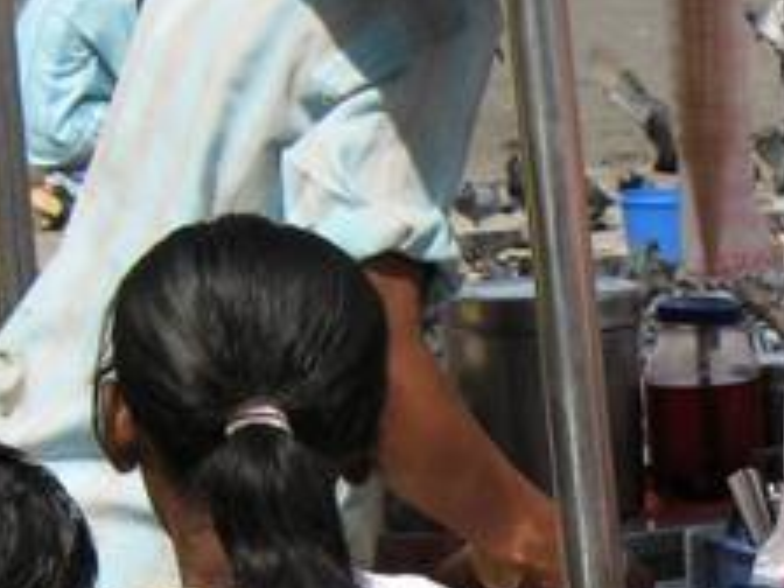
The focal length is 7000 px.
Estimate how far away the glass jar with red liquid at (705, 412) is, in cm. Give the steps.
Edges: (707, 288), (705, 508)
Physical size ~ 22.8 cm
Apparent size = sqrt((707 - 705)**2 + (508 - 288)**2) = 220 px
Depth = focal length * physical size / apparent size = 7000 * 22.8 / 220 = 725.5 cm
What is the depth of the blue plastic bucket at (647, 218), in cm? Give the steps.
Edges: (668, 181), (668, 267)
Physical size ~ 14.2 cm
Apparent size = 267 - 181 = 86 px
Depth = focal length * physical size / apparent size = 7000 * 14.2 / 86 = 1155.8 cm
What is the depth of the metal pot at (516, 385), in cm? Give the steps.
Edges: (626, 279), (626, 523)
Physical size ~ 25.0 cm
Apparent size = 523 - 279 = 244 px
Depth = focal length * physical size / apparent size = 7000 * 25.0 / 244 = 717.2 cm
